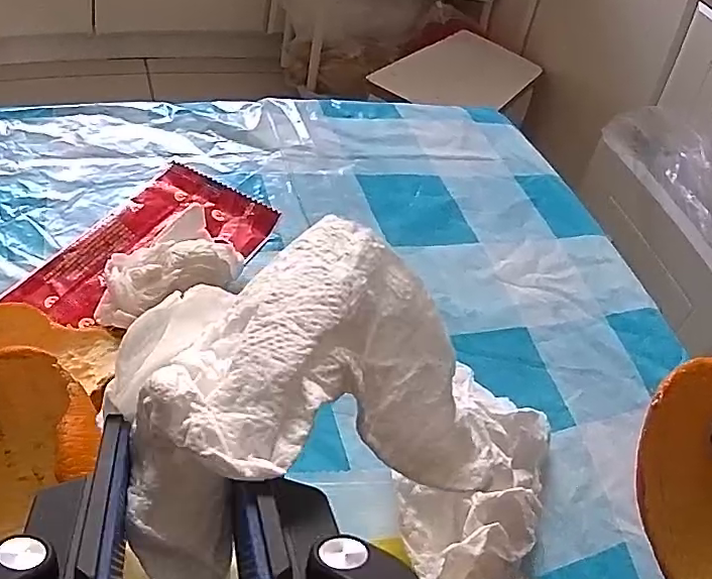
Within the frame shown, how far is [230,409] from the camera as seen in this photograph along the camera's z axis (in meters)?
0.099

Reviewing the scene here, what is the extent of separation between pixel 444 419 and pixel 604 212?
794mm

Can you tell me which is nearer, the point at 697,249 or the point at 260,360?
the point at 260,360

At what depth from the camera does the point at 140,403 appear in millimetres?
100

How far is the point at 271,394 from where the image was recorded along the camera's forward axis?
10.2 cm

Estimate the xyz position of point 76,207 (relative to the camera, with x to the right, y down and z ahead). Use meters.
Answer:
(-0.133, -0.040, 0.275)

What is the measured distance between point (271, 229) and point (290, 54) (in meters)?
0.936

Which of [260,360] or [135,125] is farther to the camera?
[135,125]

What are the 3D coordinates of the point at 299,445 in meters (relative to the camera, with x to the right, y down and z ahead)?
(-0.009, 0.026, 0.101)

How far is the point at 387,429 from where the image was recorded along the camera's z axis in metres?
0.121

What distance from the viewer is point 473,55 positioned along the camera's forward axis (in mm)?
969

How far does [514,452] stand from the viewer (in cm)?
22.7

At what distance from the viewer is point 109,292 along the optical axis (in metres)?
0.234

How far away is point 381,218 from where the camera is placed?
0.324 meters

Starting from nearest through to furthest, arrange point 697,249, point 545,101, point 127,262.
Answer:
point 127,262 < point 697,249 < point 545,101

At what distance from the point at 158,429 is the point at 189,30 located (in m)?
1.266

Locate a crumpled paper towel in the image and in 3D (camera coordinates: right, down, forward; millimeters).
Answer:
[277,369], at (-13, 14, 104)

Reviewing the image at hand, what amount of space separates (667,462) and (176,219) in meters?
0.212

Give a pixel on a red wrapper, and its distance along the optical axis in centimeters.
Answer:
(87, 264), 25.1 centimeters
